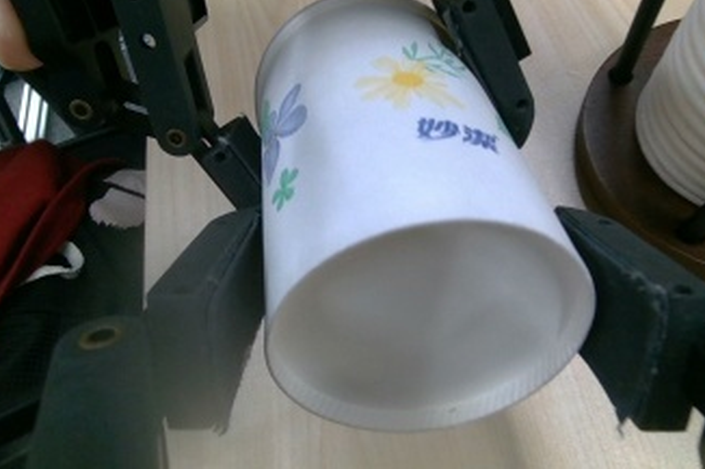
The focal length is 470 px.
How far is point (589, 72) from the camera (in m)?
0.190
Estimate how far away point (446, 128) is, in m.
0.069
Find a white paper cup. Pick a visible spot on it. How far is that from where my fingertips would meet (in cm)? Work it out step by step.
Where the fingertips would meet: at (401, 236), depth: about 11.2 cm
White paper cup: at (431, 292), depth: about 6.4 cm
Ahead = object depth - fingertip depth = 6.4 - 11.2 = -4.8 cm
Right of the fingertips: about 0.0 cm
Down from the fingertips: about 0.5 cm
Distance = sqrt(ahead^2 + right^2 + down^2) = sqrt((-4.8)^2 + 0.0^2 + 0.5^2) = 4.8 cm
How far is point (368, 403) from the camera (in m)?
0.077
